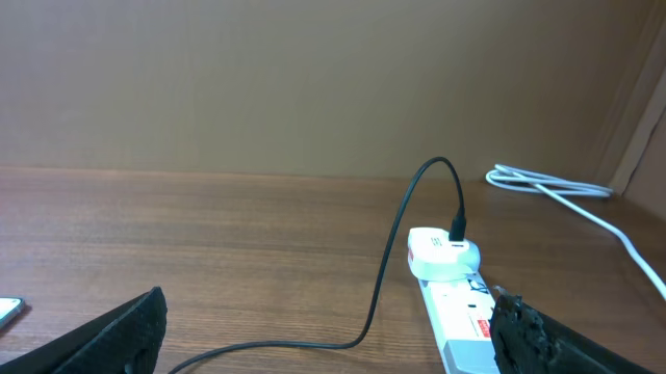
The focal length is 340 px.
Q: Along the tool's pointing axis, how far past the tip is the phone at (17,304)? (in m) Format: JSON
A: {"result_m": 0.170}
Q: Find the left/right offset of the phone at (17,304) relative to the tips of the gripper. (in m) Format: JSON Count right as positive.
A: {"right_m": -0.299}
